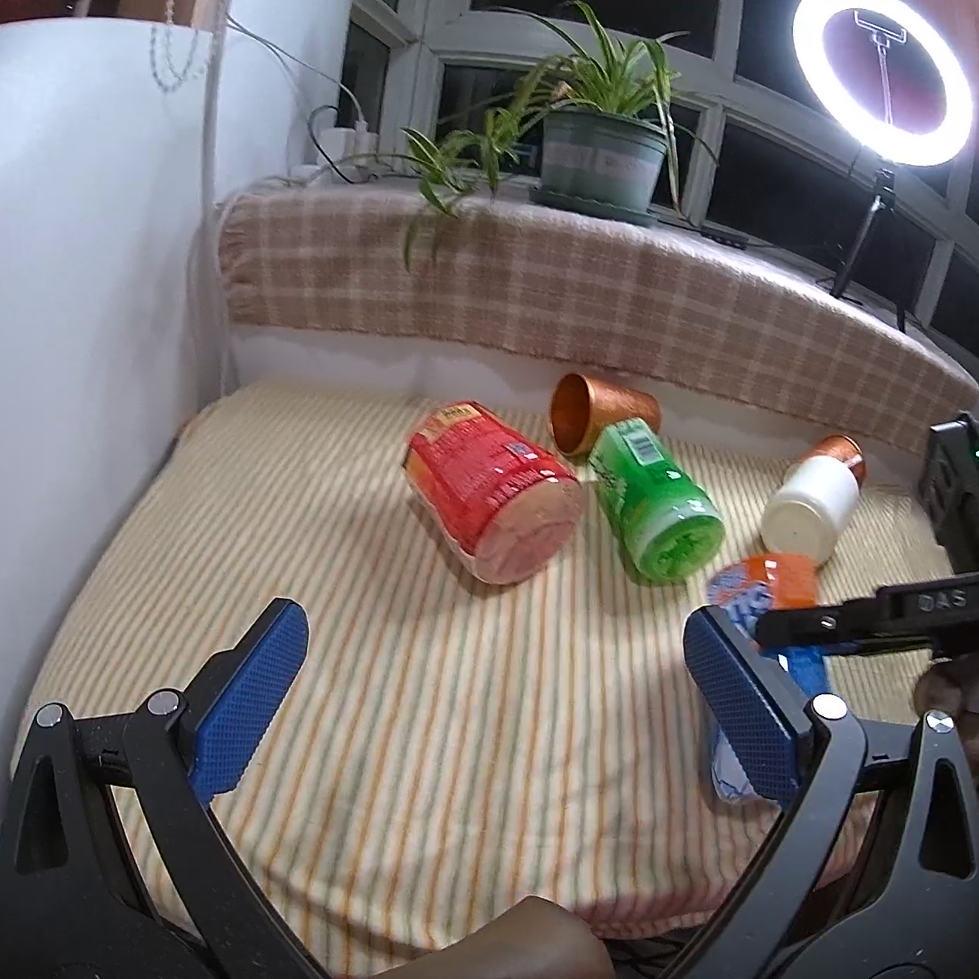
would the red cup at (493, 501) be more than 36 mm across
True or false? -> true
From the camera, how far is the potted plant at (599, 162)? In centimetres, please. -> The potted plant at (599, 162) sits about 39.0 cm away.
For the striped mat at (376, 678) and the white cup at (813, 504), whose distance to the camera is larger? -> The white cup is farther.
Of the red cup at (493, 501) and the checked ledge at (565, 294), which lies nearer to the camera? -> It looks like the red cup is nearer.
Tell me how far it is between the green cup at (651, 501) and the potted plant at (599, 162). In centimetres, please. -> They're about 35.5 cm apart.
